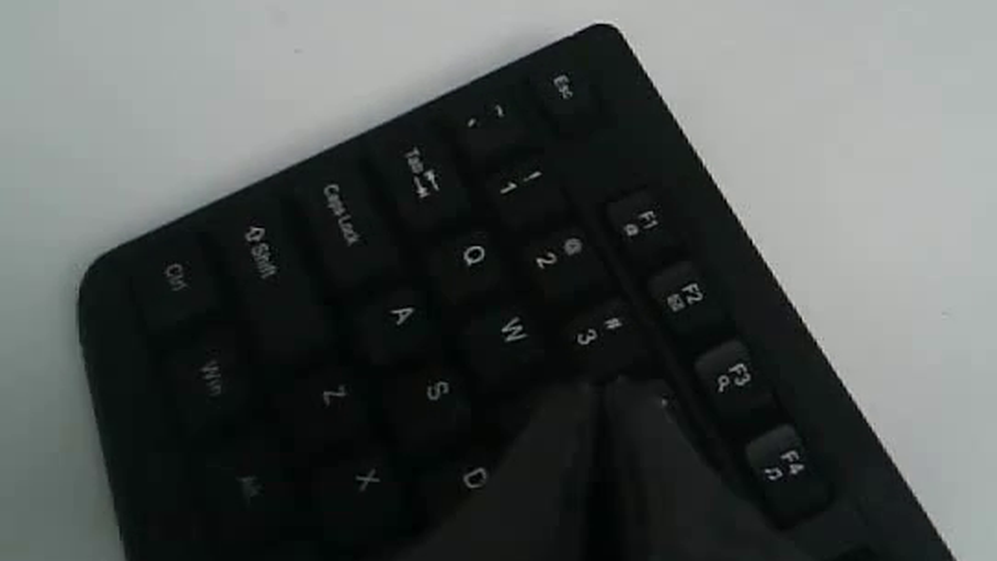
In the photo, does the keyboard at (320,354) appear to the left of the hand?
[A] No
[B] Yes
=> B
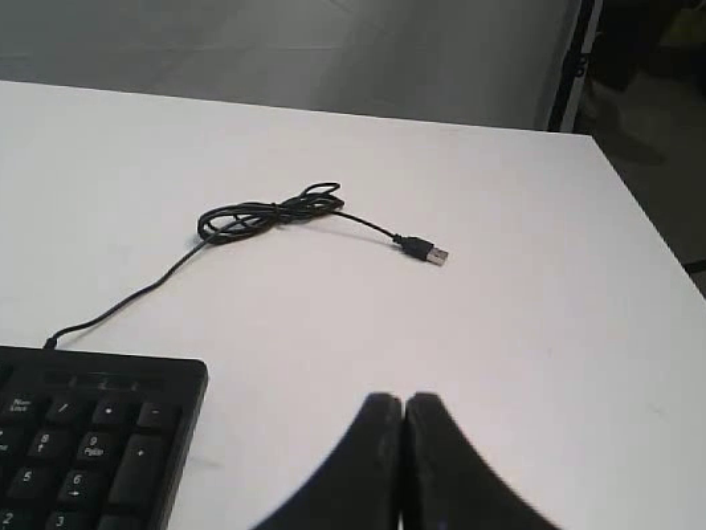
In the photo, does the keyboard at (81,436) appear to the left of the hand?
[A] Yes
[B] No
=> A
